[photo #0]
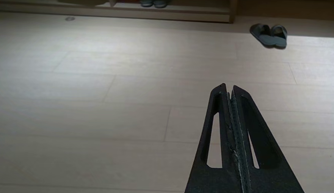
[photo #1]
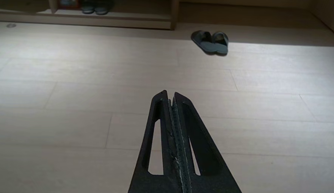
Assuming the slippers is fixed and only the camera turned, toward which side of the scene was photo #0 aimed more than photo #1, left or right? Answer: Left.
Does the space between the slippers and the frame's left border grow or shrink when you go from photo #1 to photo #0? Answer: Grow.
